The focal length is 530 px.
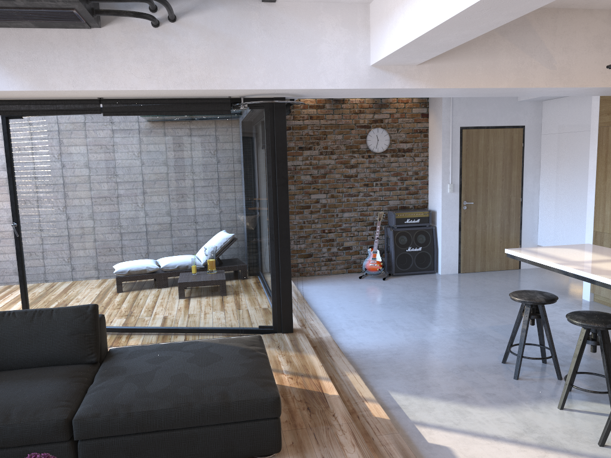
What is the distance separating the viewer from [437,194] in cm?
775

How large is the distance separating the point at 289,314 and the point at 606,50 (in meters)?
3.45

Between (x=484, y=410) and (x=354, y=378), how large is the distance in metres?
0.94

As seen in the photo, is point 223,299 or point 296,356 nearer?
point 296,356

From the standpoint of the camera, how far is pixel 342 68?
3981mm

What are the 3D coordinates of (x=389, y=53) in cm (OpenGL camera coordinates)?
(57, 124, -359)

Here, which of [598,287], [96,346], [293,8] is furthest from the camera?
[598,287]

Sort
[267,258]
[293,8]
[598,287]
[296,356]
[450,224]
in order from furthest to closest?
[450,224] → [598,287] → [267,258] → [296,356] → [293,8]

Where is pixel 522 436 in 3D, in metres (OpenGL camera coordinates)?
(1.34, -1.23, -3.27)

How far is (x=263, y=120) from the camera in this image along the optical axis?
450 centimetres

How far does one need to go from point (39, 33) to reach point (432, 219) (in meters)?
5.85

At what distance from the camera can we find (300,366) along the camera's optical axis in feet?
13.0

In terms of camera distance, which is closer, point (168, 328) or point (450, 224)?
point (168, 328)

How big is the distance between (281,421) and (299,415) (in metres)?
0.13

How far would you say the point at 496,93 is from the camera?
464 centimetres

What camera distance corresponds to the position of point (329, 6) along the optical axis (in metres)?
3.90

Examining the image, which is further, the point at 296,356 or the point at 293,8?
the point at 296,356

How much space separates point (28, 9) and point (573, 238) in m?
6.79

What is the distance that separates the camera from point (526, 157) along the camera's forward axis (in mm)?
7753

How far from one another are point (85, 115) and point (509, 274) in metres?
5.95

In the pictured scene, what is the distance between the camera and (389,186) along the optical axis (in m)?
7.92

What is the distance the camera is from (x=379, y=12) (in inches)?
148

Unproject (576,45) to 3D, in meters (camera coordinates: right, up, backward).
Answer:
(2.20, 1.56, -4.29)
